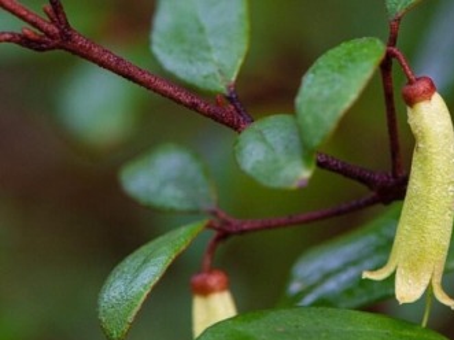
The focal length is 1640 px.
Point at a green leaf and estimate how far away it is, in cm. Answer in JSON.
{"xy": [314, 337], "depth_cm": 15.7}
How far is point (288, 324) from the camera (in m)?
0.16
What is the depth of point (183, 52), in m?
0.18
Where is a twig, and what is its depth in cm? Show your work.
Pixel: (391, 102)
Endpoints: (391, 22), (395, 177)
Size in the image = sqrt((395 - 391)**2 + (177 - 22)**2) = 155 px
Real size ~ 1.5 cm
Distance = focal length * real size / size in the image = 1640 * 1.5 / 155 = 15.9 cm
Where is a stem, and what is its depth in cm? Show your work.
Pixel: (287, 220)
Endpoints: (211, 228), (377, 202)
Size in the image = sqrt((377 - 211)**2 + (228 - 202)**2) = 168 px
Real size ~ 1.8 cm
Distance = focal length * real size / size in the image = 1640 * 1.8 / 168 = 17.6 cm
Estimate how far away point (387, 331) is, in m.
0.16
